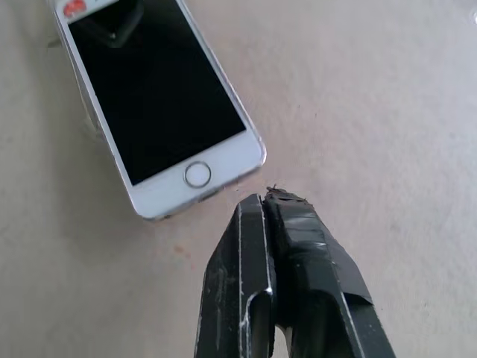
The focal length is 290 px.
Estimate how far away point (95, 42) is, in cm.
13.3
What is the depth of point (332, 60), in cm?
14.6
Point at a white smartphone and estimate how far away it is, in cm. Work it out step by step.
Position in the image: (189, 143)
Edge pixels: (95, 117), (216, 59)
Size in the image = sqrt((216 - 95)^2 + (117 - 59)^2) = 134 px
Real size: about 5.7 cm
Distance = focal length * real size / size in the image = 290 * 5.7 / 134 = 12.3 cm
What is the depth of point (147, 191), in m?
0.12
